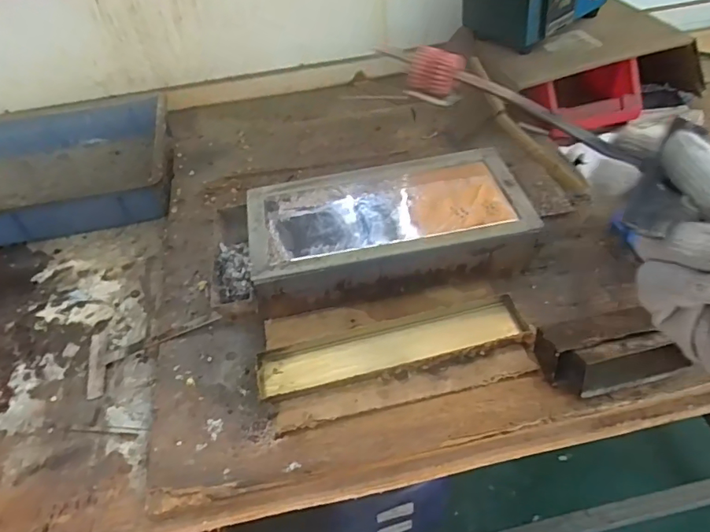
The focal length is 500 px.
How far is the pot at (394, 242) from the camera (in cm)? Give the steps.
Opposite edges: (250, 267), (538, 214)
Actual span ≈ 37.1 cm
Span in pixels = √((538 - 250)² + (267 - 214)²) = 293 px
Depth = focal length · actual span / span in pixels = 500 · 37.1 / 293 = 63.3 cm
